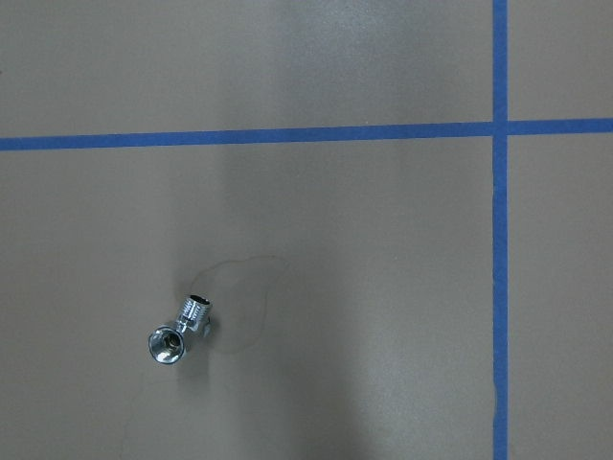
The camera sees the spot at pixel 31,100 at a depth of 35.1 cm.
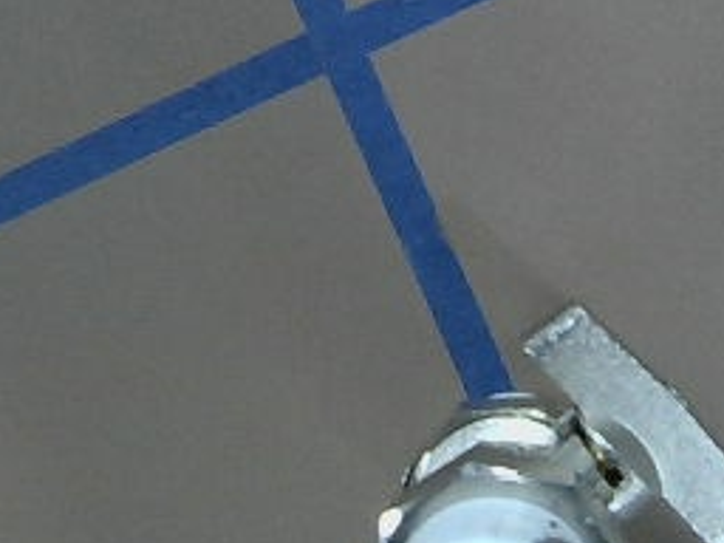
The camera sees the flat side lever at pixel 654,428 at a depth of 22.8 cm.
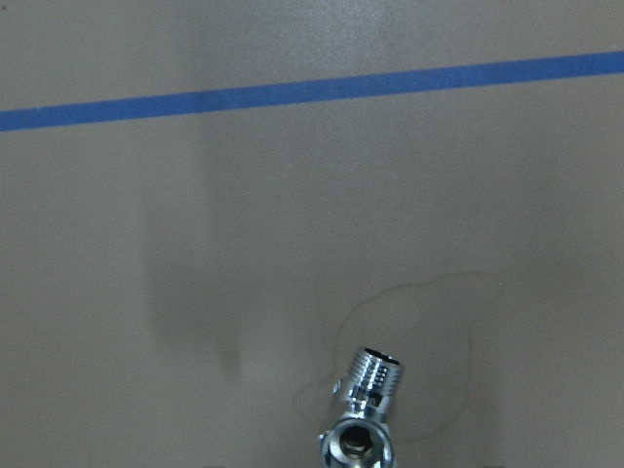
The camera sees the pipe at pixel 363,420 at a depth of 16.0 cm.
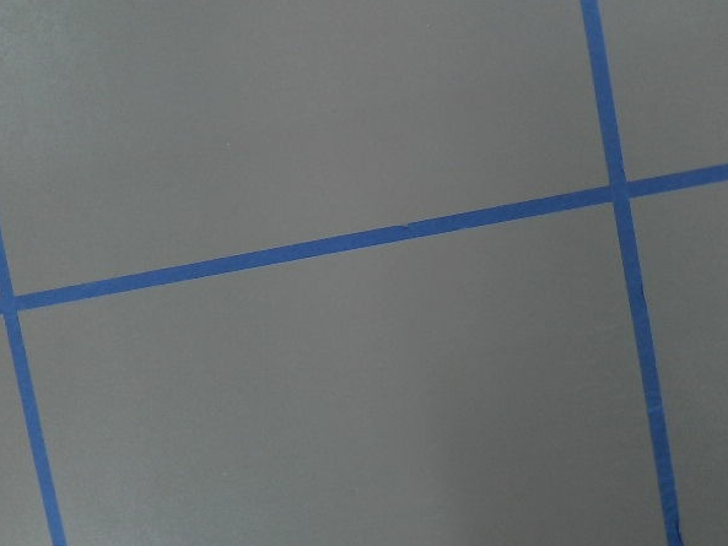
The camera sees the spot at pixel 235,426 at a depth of 37.8 cm.
